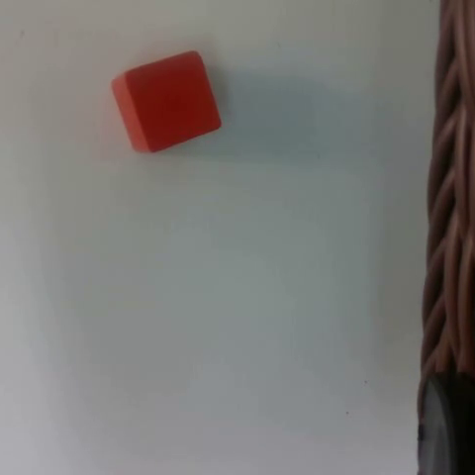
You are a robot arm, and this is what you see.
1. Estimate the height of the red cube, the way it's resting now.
3.0 cm.
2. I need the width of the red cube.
3.5 cm.
